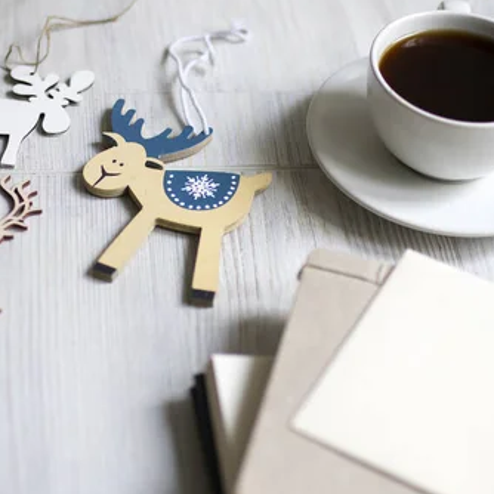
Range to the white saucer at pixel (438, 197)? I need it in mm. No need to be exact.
653
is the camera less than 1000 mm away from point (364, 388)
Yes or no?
Yes
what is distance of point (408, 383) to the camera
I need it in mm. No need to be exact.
557
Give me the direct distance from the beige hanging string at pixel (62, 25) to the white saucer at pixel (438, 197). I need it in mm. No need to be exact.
252
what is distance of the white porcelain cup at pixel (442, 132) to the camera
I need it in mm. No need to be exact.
619
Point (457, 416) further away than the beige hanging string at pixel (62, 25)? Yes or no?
No
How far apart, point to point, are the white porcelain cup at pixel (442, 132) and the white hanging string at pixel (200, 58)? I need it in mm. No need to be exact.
179
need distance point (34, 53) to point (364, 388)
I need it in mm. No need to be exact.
304
